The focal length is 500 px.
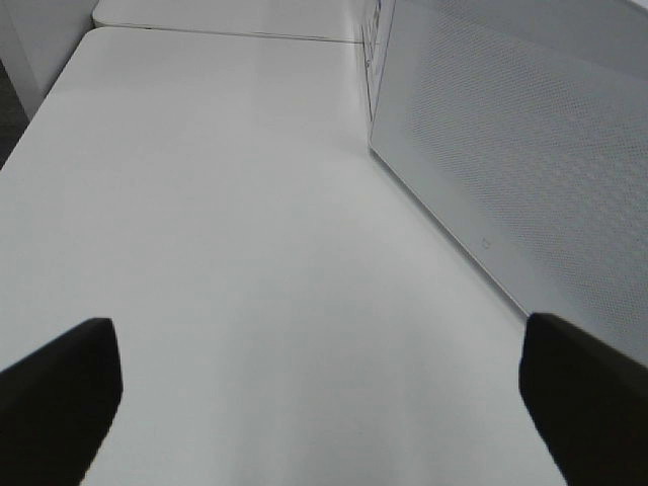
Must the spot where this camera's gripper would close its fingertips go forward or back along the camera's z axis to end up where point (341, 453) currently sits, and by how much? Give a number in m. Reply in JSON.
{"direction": "forward", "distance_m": 0.204}

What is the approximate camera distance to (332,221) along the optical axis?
46.6 centimetres

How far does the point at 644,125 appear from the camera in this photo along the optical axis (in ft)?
0.877

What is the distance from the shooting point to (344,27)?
718 mm

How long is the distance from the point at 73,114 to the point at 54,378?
523 mm

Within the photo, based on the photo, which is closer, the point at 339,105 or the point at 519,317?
the point at 519,317

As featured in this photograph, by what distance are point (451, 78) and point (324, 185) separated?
164 millimetres

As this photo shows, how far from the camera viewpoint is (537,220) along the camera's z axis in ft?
1.176

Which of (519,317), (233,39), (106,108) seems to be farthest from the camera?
(233,39)

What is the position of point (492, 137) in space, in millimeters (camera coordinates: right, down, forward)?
(126, -62, 370)

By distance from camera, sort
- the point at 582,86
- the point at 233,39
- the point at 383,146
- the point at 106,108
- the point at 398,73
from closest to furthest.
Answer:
the point at 582,86 < the point at 398,73 < the point at 383,146 < the point at 106,108 < the point at 233,39

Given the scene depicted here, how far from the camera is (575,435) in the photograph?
0.329 feet

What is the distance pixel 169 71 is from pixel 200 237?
27.5 cm

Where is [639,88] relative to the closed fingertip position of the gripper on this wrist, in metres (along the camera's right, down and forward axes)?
(0.166, -0.101, 0.142)

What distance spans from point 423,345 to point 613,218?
0.159 m

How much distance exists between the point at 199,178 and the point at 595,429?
1.445 feet

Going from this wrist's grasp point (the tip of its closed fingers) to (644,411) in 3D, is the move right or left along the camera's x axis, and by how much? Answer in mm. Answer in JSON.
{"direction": "right", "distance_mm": 52}

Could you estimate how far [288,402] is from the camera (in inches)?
13.57

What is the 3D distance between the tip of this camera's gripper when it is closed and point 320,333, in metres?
0.268

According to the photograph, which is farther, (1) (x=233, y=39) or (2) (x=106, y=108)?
(1) (x=233, y=39)

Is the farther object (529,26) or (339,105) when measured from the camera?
(339,105)

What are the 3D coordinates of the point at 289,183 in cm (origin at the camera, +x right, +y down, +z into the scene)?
(-3.3, -3.7, 49.6)

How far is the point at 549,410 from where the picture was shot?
0.110 m

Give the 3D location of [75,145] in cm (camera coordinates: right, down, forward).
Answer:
(-25.0, -7.7, 51.2)

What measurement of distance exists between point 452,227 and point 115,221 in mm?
301

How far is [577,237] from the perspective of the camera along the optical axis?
0.331 metres

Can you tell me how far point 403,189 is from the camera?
0.503m
